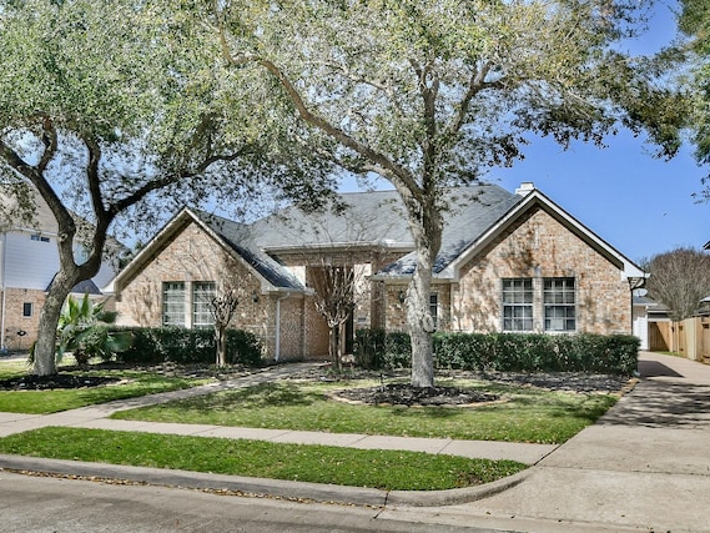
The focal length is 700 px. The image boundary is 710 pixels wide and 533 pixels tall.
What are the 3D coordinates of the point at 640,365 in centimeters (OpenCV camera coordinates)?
(1018, 351, 2506)

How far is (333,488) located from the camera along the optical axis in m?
7.04

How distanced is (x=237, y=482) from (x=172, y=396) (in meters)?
7.99

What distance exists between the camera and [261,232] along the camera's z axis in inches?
1064

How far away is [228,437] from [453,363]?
12133 millimetres

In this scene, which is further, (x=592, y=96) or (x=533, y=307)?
(x=533, y=307)

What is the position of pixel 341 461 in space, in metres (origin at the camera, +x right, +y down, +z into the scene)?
(-0.16, 2.27, 8.14)

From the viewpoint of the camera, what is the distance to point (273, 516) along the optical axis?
650 cm

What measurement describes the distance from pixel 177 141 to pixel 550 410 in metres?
8.90

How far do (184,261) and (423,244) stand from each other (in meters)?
12.7

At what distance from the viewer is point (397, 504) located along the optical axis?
22.3ft

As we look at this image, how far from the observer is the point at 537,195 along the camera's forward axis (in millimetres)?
21232

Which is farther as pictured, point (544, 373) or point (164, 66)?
point (544, 373)

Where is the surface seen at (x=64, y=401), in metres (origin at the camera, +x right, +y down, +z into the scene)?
(-5.84, 2.71, 13.96)

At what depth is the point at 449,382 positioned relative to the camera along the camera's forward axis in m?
17.5

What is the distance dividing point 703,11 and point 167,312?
18986 millimetres

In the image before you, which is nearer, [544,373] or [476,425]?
[476,425]

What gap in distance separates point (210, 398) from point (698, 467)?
940 cm

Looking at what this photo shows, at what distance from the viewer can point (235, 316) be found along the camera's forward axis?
23.8 m

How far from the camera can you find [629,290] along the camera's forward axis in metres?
20.3

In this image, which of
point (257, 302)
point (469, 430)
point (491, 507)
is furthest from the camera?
point (257, 302)

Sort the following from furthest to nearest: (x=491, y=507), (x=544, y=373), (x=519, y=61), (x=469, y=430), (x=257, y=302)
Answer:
(x=257, y=302) → (x=544, y=373) → (x=519, y=61) → (x=469, y=430) → (x=491, y=507)

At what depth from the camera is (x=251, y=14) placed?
12.5m
